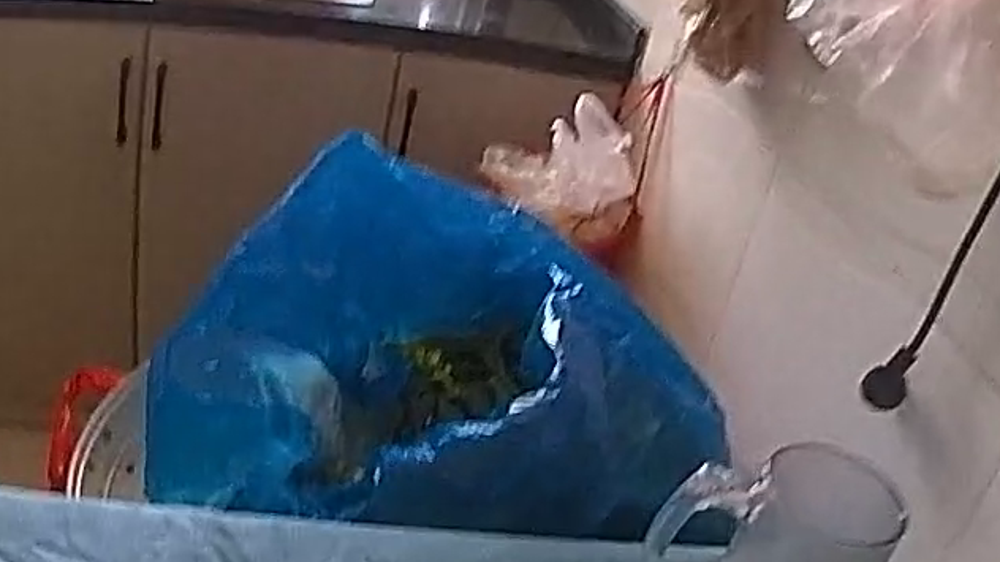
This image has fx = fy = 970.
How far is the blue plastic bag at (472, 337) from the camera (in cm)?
79.8
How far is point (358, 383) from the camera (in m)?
0.815
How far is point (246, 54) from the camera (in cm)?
125.0
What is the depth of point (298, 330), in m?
0.754
